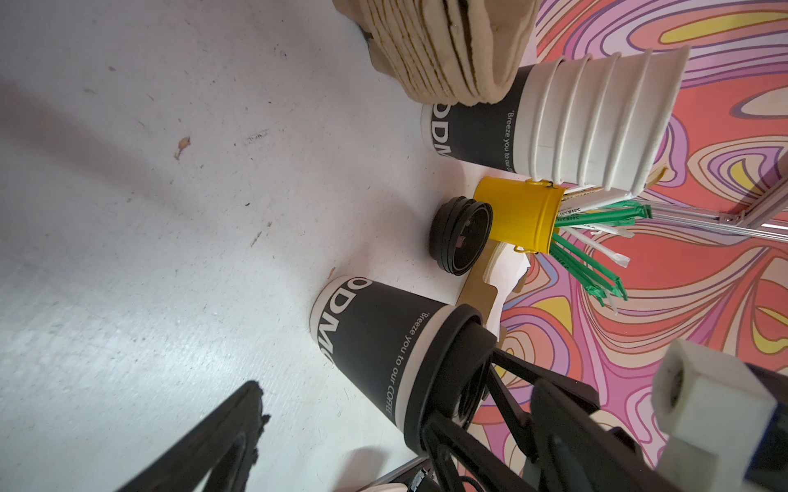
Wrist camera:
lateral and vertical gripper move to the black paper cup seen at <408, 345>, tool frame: right by 0.008m / down by 0.034m
